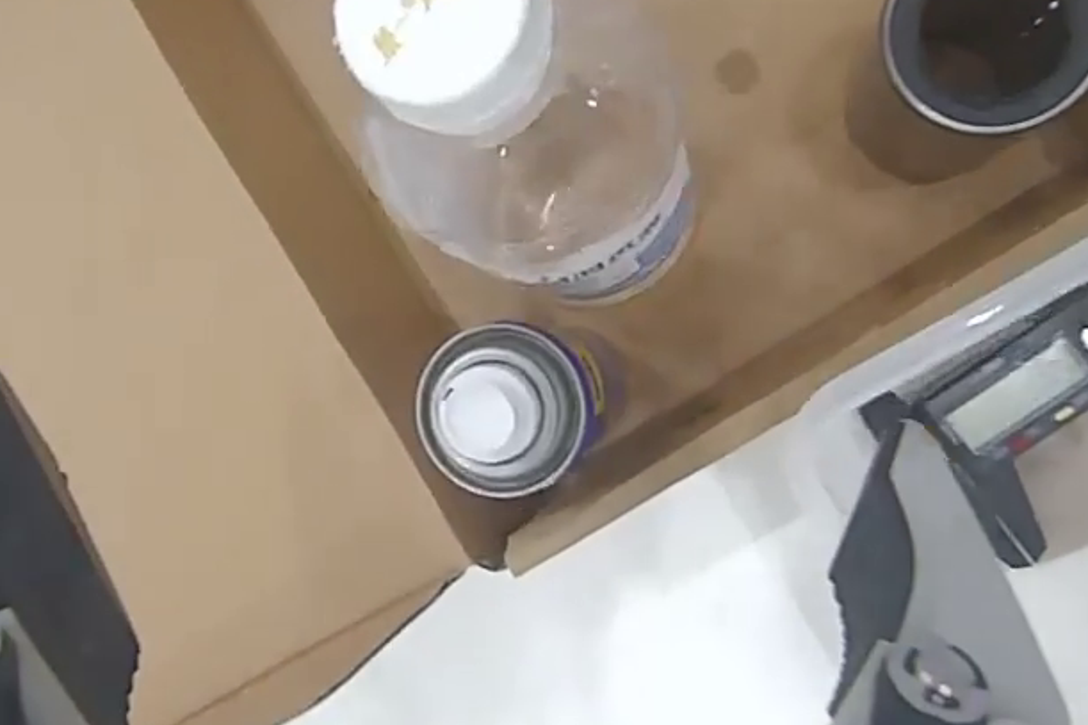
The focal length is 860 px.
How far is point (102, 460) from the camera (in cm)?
32.1
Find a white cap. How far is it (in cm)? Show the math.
Position in the image: (440, 0)
Endpoints: (333, 18), (551, 18)
Size in pixels = 551 - 333 = 218 px
Actual size ~ 3.1 cm
Depth = focal length * actual size / size in pixels = 860 * 3.1 / 218 = 12.2 cm
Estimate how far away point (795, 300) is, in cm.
27.7
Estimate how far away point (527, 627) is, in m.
0.312
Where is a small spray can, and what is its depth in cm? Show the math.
Position in the image: (511, 405)
Endpoints: (492, 495), (536, 328)
Size in pixels = sqrt((536 - 492)**2 + (495 - 328)**2) = 173 px
Actual size ~ 4.2 cm
Depth = focal length * actual size / size in pixels = 860 * 4.2 / 173 = 20.9 cm
